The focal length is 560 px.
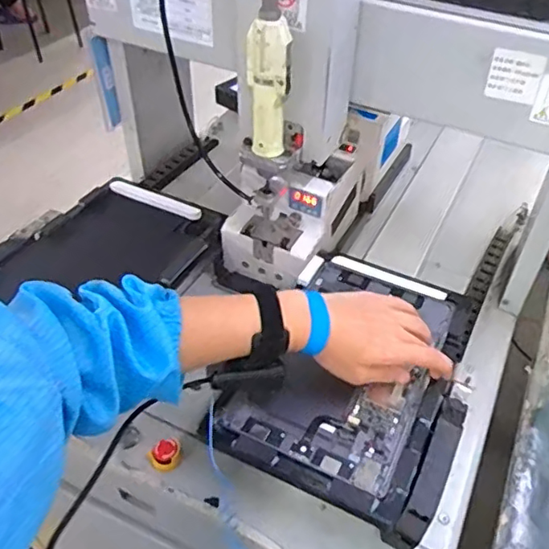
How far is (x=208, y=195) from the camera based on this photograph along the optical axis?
0.87 m

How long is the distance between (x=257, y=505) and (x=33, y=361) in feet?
0.97

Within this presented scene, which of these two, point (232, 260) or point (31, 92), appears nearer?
point (232, 260)

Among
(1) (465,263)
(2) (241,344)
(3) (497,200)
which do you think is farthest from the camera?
(3) (497,200)

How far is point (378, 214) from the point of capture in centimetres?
88.1

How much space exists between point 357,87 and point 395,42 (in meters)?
0.07

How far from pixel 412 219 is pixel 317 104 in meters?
0.33

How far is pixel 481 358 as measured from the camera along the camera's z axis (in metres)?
0.69

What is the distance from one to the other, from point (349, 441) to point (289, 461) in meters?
0.06

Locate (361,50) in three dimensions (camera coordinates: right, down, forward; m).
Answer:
(0.095, -0.245, 0.607)

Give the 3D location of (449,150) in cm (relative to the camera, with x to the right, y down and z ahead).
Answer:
(31.6, -22.3, 99.6)

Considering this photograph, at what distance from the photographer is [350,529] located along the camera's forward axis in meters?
0.54

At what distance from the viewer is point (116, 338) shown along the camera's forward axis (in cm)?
39.9

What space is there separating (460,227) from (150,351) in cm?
60.6

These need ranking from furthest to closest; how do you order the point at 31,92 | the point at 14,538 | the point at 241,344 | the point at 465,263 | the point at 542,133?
the point at 31,92 → the point at 465,263 → the point at 542,133 → the point at 241,344 → the point at 14,538

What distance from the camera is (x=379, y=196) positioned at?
0.91m

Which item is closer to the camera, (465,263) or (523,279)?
(523,279)

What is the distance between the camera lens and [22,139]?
1946 millimetres

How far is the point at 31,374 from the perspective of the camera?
35.7cm

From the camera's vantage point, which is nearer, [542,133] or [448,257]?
[542,133]

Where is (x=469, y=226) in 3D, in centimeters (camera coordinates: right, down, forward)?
(30.8, -7.6, 87.1)

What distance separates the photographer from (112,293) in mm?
424

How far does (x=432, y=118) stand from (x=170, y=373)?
412mm
